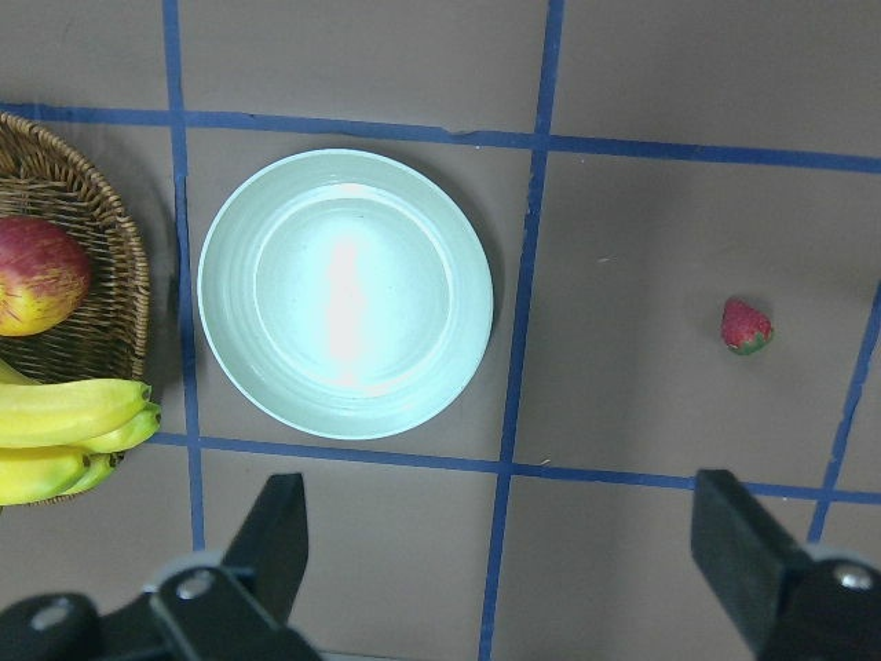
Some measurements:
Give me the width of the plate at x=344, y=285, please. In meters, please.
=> 0.194 meters, roughly.
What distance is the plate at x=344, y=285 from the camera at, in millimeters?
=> The depth is 440 millimeters.
